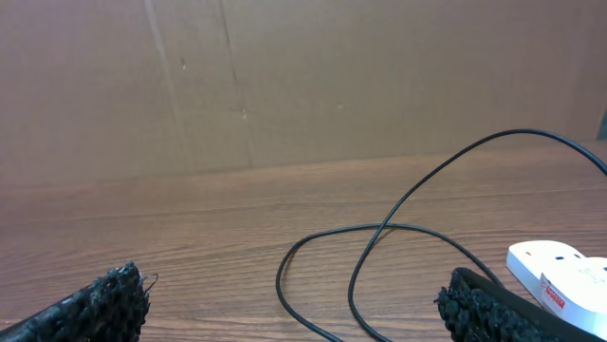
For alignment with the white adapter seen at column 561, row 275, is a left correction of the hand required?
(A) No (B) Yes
A
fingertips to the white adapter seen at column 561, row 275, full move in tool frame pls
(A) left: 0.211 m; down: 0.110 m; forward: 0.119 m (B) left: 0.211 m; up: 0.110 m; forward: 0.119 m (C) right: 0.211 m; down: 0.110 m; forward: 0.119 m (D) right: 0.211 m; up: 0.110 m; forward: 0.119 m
C
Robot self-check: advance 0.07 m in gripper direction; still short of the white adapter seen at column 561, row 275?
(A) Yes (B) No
A
